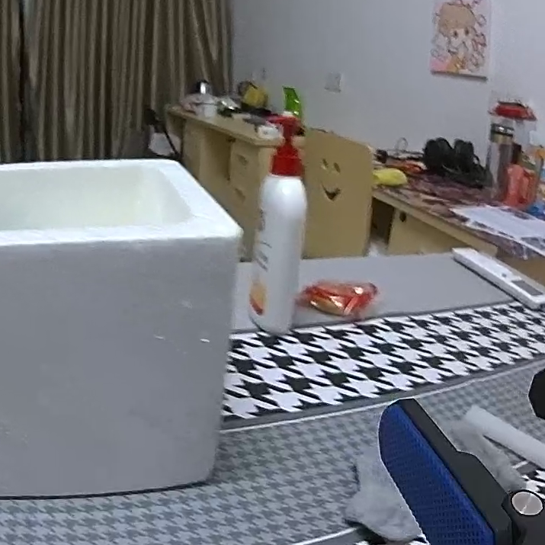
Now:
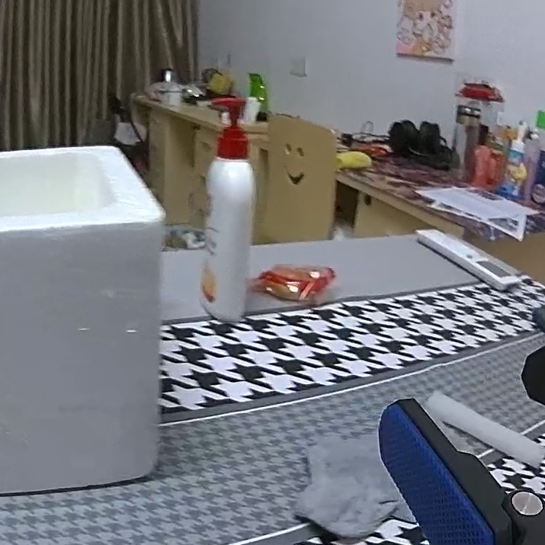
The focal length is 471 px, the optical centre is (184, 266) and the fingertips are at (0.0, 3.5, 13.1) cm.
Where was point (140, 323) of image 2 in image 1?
[213, 333]
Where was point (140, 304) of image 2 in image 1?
[214, 315]
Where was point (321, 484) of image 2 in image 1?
[369, 490]
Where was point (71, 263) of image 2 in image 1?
[145, 274]
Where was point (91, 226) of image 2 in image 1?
[175, 240]
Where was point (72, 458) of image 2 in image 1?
[132, 462]
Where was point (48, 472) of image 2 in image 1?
[109, 475]
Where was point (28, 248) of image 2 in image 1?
[104, 258]
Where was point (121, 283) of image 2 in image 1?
[196, 295]
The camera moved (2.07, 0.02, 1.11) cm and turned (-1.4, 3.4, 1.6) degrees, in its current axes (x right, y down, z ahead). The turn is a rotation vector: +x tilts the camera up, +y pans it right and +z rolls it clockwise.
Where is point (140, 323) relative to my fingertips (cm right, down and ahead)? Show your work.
Match in image 1: (213, 333)
Lens distortion: small
With the camera's turn undone = (213, 333) rotated by (1.4, -3.4, -1.6) degrees = (187, 321)
Disparity in x = 187 − 140 = 47 px
Pixels from centre = 187 − 184 = 3 px
Depth = (focal length × move right − pixels from centre × move ahead) ÷ disparity = (471 × 2.07 − 3 × 1.11) ÷ 47 = (974.97 − 3.33) ÷ 47 = 971.64 ÷ 47 = 20.7 cm
Right of the camera = (x − centre x) × depth ÷ focal length = (140 − 184) × 20.7 ÷ 471 = -1.9 cm
Down from the camera = (y − centre y) × depth ÷ focal length = (323 − 266) × 20.7 ÷ 471 = 2.5 cm
Offset = (right, down, depth) − fingertips = (-1.9, 2.5, 20.7) − (0.0, 3.5, 13.1) = (-1.9, -1.0, 7.6) cm
If I closed now, would that point be between the fingertips? no
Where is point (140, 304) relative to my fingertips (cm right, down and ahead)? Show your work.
Match in image 1: (214, 315)
Lens distortion: small
With the camera's turn undone = (214, 315) rotated by (1.4, -3.4, -1.6) degrees = (187, 303)
Disparity in x = 187 − 140 = 47 px
Pixels from centre = 187 − 184 = 3 px
Depth = (focal length × move right − pixels from centre × move ahead) ÷ disparity = (471 × 2.07 − 3 × 1.11) ÷ 47 = (974.97 − 3.33) ÷ 47 = 971.64 ÷ 47 = 20.7 cm
Right of the camera = (x − centre x) × depth ÷ focal length = (140 − 184) × 20.7 ÷ 471 = -1.9 cm
Down from the camera = (y − centre y) × depth ÷ focal length = (304 − 266) × 20.7 ÷ 471 = 1.7 cm
Offset = (right, down, depth) − fingertips = (-1.9, 1.7, 20.7) − (0.0, 3.5, 13.1) = (-1.9, -1.8, 7.6) cm
If I closed now, would that point be between the fingertips? no
